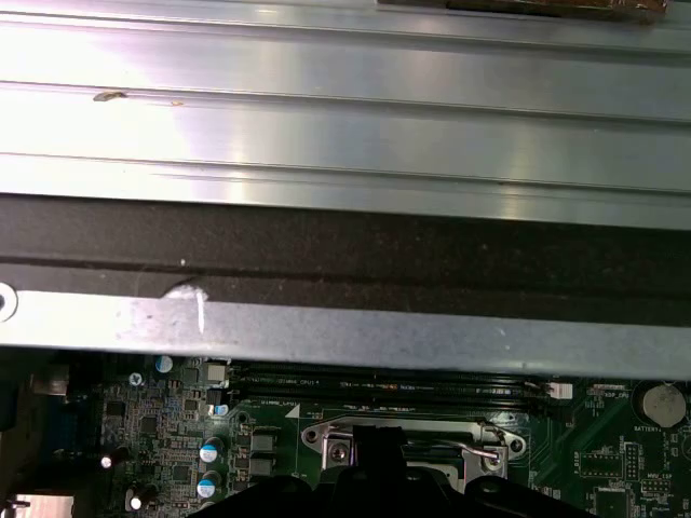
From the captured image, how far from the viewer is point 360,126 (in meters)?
0.238

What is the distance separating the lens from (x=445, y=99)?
9.33 inches

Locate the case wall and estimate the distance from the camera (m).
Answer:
(346, 335), 0.052 m

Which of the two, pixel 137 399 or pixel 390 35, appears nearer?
pixel 137 399

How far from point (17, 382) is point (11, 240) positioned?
0.488 feet

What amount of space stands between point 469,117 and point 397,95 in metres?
0.042

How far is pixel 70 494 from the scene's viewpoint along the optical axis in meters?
0.164

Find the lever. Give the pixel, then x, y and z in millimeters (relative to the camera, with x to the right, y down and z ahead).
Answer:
[474,453], at (57, 84, 189)

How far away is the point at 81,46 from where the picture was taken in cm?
23.6

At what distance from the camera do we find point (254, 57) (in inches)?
9.35

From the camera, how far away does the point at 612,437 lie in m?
0.197

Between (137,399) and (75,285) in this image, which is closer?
(75,285)

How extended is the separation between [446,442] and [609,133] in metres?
0.191

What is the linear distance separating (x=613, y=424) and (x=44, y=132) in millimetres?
329

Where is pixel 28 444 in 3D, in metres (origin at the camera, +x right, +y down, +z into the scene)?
(-0.130, 0.073, 0.173)

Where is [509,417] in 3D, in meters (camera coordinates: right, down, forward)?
(0.076, 0.071, 0.197)

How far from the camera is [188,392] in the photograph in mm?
196

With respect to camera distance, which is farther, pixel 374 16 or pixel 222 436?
pixel 374 16

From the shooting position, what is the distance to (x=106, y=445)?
0.634 feet
